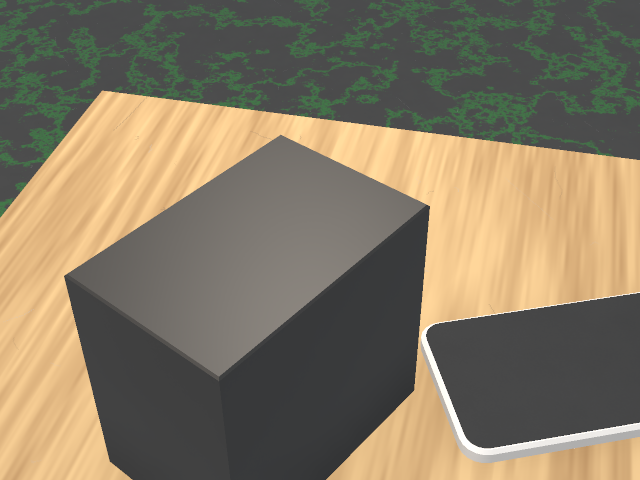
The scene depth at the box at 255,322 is twenty-nine centimetres.
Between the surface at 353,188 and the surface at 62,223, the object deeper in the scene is the surface at 62,223.
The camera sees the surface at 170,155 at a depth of fifty-three centimetres.
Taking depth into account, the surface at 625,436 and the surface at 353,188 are fifteen centimetres apart.
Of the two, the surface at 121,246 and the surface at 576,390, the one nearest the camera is the surface at 121,246.
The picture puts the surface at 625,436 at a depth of thirty-seven centimetres.
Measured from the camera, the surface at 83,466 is thirty-seven centimetres away.
